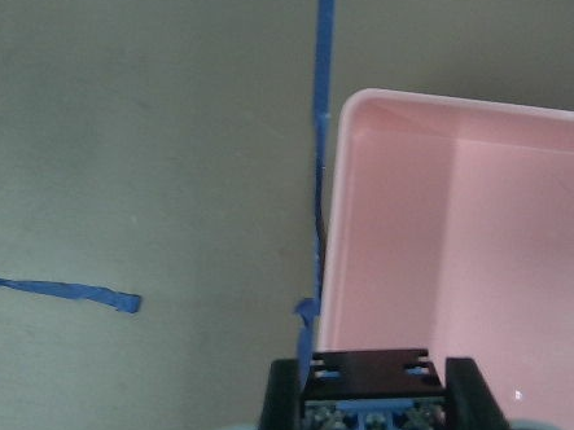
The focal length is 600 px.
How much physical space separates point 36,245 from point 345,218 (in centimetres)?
19.1

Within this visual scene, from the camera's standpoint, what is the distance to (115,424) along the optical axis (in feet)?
1.28

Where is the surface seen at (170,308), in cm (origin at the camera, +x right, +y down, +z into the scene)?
(-7.1, 5.7, 38.0)

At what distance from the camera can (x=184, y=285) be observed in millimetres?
378

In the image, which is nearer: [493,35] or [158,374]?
[493,35]

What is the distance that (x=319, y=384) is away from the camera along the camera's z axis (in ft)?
0.49

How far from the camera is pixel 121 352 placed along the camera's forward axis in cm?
38.5

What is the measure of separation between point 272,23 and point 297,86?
40 mm

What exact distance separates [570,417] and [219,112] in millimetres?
284

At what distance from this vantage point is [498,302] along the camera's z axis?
1.186 ft

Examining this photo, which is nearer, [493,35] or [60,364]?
[493,35]

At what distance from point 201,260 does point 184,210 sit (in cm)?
3.3

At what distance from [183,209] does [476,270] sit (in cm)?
18.2

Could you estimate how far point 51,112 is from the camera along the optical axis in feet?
1.23

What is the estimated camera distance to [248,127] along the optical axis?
1.201ft

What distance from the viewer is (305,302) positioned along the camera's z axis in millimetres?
372

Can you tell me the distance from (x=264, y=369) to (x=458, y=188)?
16.2cm

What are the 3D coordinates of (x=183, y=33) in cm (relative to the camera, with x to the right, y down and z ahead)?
(-6.3, -11.1, 36.4)

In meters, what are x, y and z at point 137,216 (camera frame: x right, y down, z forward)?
(-0.091, 0.001, 0.376)

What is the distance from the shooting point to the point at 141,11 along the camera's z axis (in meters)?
0.36

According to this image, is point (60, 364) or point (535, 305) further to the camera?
point (60, 364)
